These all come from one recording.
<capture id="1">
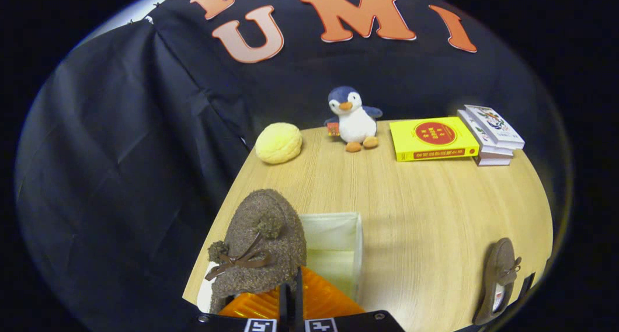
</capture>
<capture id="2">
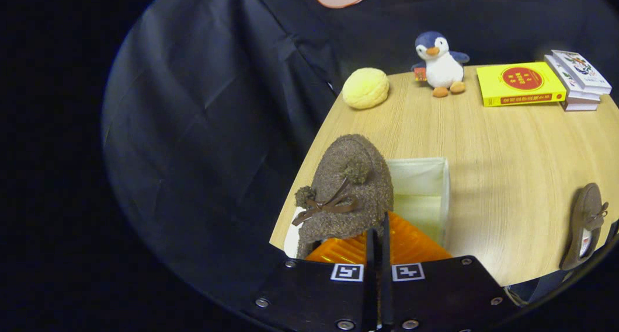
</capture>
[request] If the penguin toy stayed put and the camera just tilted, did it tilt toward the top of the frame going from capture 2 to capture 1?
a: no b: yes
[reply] b
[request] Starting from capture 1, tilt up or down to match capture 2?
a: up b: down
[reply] b
